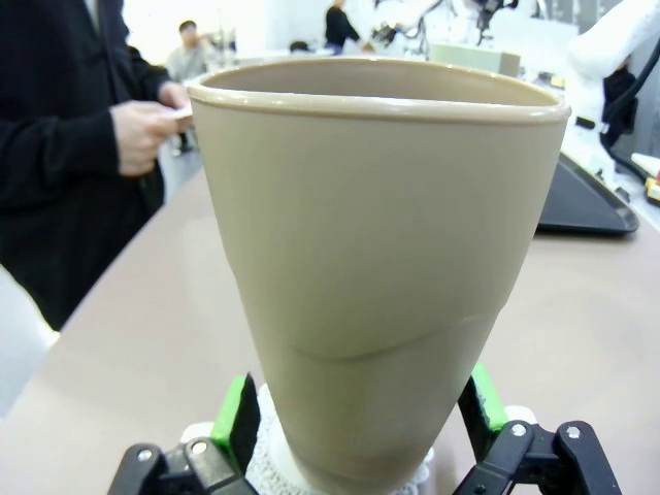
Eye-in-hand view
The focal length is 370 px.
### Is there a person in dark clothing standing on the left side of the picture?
Yes, there is.

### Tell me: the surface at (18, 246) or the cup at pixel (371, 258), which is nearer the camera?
the cup at pixel (371, 258)

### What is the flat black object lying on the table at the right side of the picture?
It looks like a black tray with rounded corners.

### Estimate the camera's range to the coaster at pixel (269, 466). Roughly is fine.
around 15 cm

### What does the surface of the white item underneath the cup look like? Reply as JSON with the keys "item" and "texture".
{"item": "white item under the cup", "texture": "bumpy, knitted or lacy-looking"}

